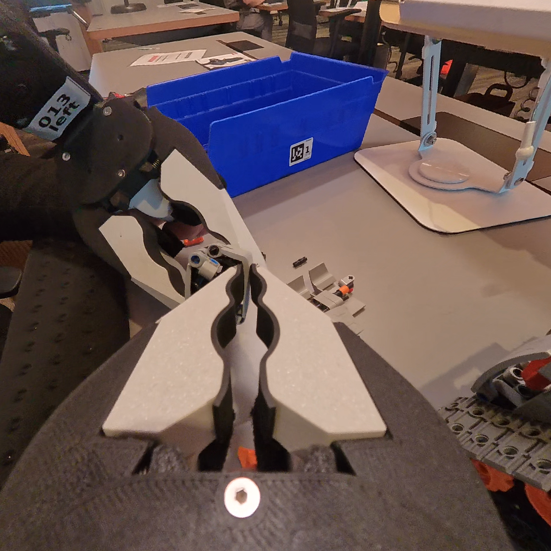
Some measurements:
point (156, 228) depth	7.7in
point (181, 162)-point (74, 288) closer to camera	Point (181, 162)
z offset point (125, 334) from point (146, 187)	1.7in
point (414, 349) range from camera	9.7in
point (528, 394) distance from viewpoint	7.0in
